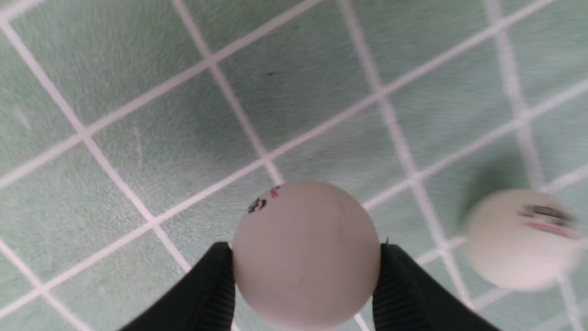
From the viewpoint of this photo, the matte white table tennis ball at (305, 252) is 9.6 cm away.
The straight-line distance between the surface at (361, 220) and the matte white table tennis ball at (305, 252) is 1.7 cm.
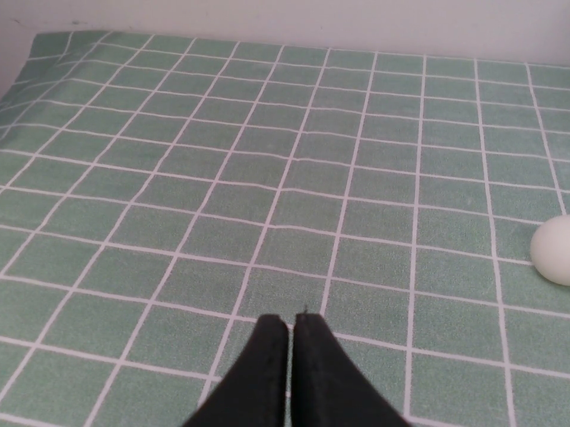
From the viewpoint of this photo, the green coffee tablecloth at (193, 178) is 36.6 cm away.
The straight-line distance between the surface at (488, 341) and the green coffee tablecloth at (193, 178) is 21.0 cm.
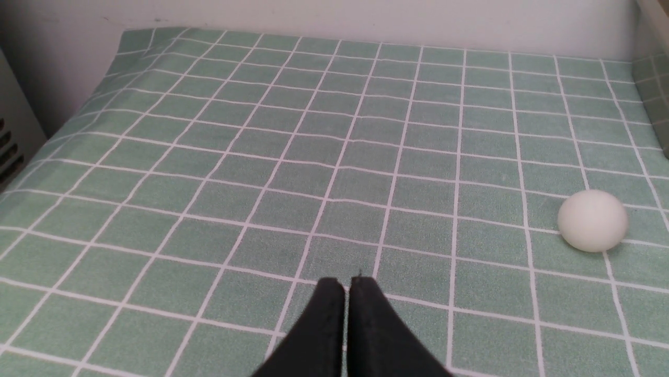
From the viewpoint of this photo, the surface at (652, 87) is 40.2 cm away.
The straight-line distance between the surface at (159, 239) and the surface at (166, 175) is 6.4 cm.
